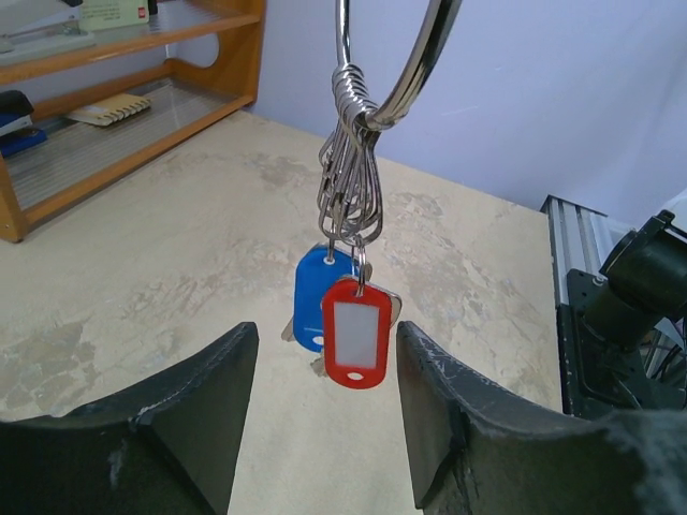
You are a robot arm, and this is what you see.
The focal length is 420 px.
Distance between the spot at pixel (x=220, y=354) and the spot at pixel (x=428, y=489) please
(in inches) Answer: 2.4 inches
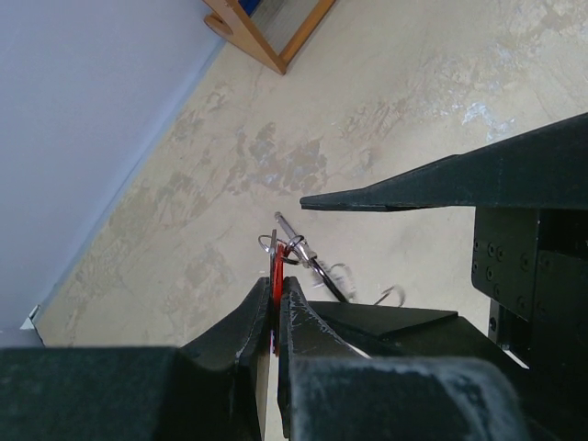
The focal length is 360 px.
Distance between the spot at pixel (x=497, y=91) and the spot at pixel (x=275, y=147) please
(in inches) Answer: 11.8 inches
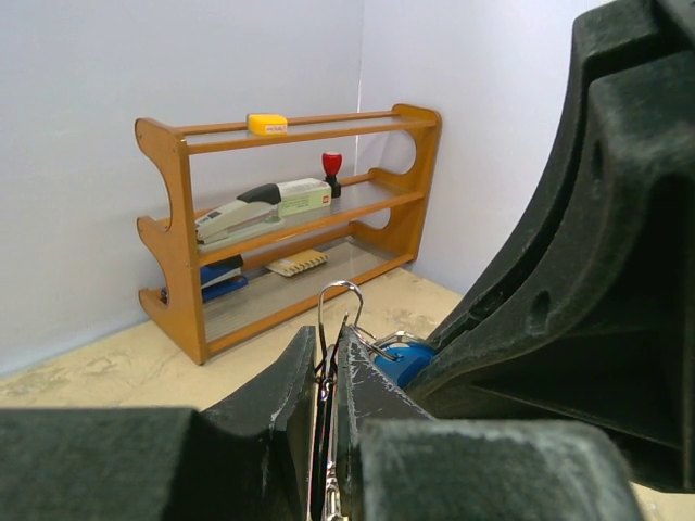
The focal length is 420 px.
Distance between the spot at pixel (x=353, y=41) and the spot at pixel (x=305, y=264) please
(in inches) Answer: 17.1 inches
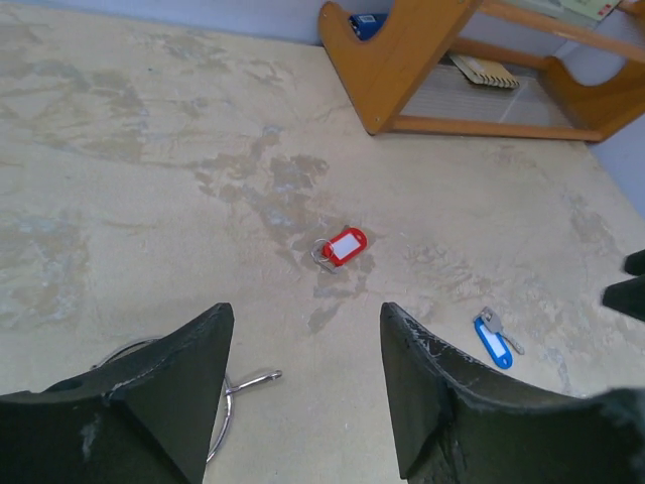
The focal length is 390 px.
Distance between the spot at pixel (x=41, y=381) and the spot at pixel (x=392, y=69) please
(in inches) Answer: 14.6 inches
